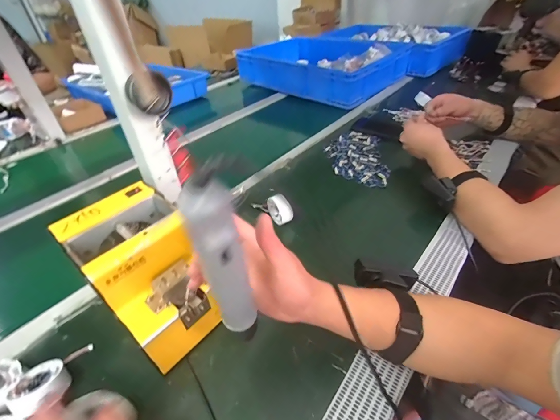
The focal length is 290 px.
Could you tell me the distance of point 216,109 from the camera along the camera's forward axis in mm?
1199

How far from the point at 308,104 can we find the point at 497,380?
97.4 cm

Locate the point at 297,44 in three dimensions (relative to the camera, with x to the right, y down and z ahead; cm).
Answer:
(8.1, -75.7, 132.2)

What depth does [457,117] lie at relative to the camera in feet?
2.341

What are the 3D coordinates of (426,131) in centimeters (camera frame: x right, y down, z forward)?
(30.5, -16.5, 60.5)

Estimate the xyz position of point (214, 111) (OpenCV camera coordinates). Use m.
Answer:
(-0.273, -0.408, 1.201)

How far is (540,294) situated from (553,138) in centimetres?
43.5

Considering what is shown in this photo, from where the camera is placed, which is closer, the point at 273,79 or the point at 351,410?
the point at 351,410

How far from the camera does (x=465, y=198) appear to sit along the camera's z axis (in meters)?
0.477

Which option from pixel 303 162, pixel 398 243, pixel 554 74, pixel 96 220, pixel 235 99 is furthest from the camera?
pixel 235 99

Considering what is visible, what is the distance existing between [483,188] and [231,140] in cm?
97.6

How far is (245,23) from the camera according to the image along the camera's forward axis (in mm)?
2120

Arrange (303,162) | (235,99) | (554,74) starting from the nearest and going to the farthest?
(303,162) < (554,74) < (235,99)

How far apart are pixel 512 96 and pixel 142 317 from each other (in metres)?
1.389

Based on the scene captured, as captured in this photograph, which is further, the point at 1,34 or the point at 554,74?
the point at 554,74

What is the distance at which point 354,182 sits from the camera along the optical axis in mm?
641

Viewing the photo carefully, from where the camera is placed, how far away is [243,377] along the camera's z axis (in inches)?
13.37

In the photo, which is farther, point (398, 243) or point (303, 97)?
point (303, 97)

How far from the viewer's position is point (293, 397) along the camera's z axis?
12.78 inches

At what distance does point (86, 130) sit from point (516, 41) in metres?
1.916

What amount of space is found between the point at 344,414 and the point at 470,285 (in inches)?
16.77

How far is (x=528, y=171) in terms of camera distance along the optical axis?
102.4 centimetres

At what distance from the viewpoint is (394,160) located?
721 mm
